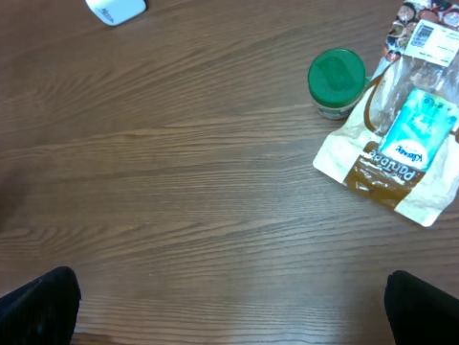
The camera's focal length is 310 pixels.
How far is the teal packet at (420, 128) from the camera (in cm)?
31.0
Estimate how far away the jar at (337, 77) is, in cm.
38.1
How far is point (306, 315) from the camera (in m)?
0.421
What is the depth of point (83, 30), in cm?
60.1
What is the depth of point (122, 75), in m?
0.560
